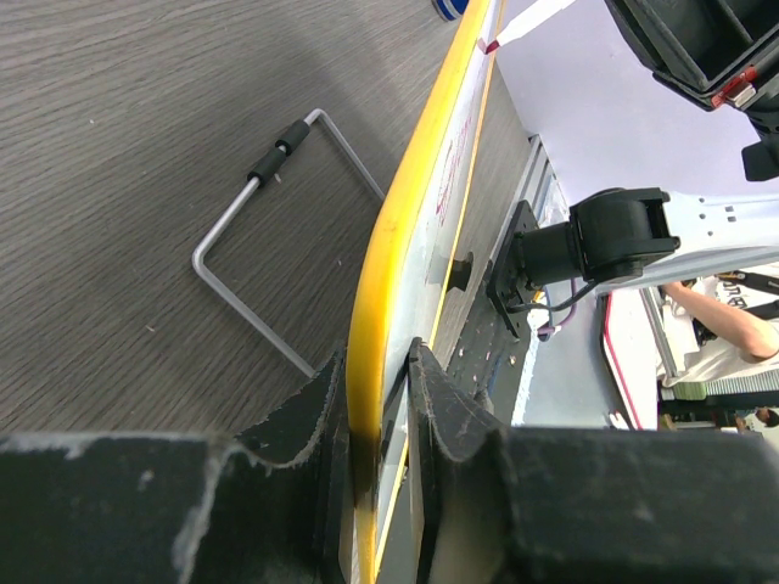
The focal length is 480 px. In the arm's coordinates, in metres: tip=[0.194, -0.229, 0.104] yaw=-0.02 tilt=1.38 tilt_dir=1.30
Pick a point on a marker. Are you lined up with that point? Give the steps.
Marker: pixel (526, 21)
Going straight down, the gripper lands at: (206, 389)
Error right in the picture ≈ 0.043 m
Error up in the picture ≈ 0.150 m
Picture right, in the arm's axes = (cos(yaw), sin(yaw)) = (cos(-0.02), sin(-0.02)) = (1.000, -0.020)
Picture up, in the arm's axes = (-sin(yaw), cos(yaw)) = (0.020, 1.000)
Move = error right * picture right + error up * picture up = 0.043 * (1.000, -0.020) + 0.150 * (0.020, 1.000) = (0.046, 0.149) m
Goal = tip + move = (0.194, -0.229) + (0.046, 0.149) = (0.240, -0.080) m
Length of the move = sqrt(0.046^2 + 0.149^2) = 0.156 m
Lined up (within 0.02 m)? 0.156 >= 0.02, so no
